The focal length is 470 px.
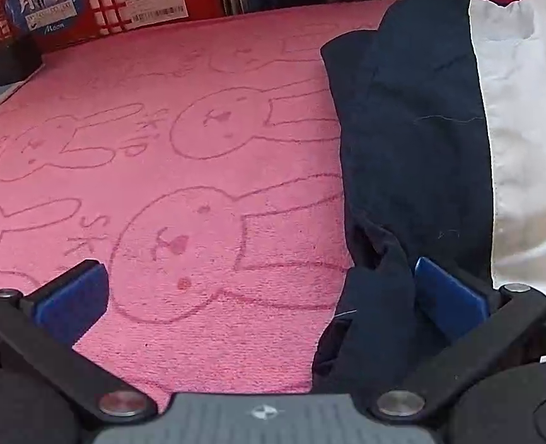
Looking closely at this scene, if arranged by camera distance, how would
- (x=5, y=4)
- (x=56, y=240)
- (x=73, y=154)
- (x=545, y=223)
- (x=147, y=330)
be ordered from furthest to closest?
(x=5, y=4), (x=73, y=154), (x=56, y=240), (x=147, y=330), (x=545, y=223)

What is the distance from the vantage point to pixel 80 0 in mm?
394

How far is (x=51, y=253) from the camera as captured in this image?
19.9cm

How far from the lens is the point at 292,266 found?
17.3 centimetres

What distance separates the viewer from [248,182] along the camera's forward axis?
0.701ft

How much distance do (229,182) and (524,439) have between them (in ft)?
0.590

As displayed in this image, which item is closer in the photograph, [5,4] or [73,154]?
[73,154]

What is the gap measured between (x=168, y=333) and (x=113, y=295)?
0.032 meters

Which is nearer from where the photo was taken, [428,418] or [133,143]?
[428,418]

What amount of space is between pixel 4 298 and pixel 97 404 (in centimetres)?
4.3

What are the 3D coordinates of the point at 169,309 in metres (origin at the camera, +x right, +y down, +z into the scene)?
(-0.037, 0.032, 0.167)

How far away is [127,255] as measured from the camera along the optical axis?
0.191 metres

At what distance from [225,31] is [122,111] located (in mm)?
130

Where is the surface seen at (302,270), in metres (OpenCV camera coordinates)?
(0.011, 0.017, 0.171)

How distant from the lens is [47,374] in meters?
0.067

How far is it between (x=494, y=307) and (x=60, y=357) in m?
0.087

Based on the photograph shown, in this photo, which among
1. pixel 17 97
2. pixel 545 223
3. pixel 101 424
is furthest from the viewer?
pixel 17 97

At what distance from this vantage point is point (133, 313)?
0.168m

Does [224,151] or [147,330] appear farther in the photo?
[224,151]

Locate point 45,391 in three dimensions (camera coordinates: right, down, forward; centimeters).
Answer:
(-3.3, 2.7, 6.2)

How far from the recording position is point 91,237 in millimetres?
203

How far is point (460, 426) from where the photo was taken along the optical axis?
2.21 inches

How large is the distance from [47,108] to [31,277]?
186 mm
